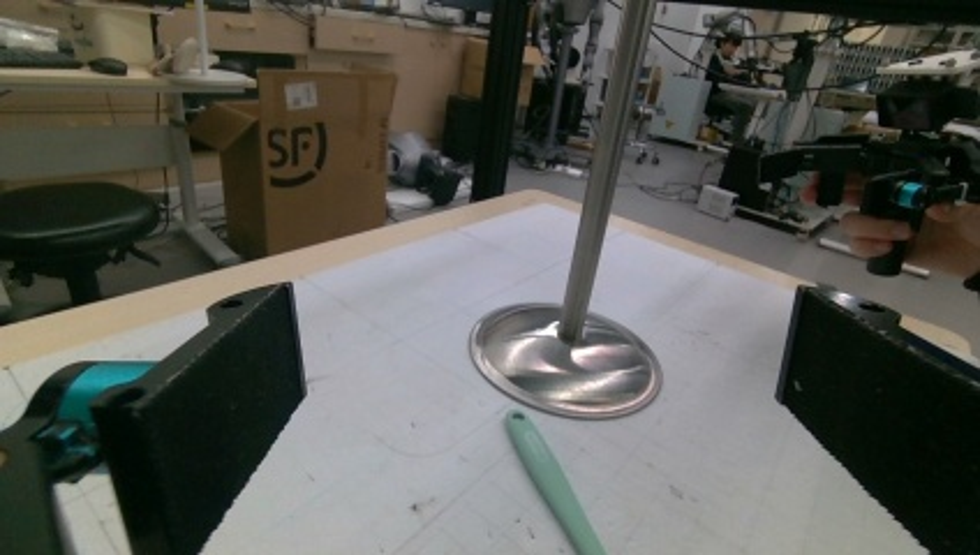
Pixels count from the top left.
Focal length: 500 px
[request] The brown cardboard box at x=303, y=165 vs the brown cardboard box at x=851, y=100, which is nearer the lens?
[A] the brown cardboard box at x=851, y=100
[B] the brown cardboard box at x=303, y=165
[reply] B
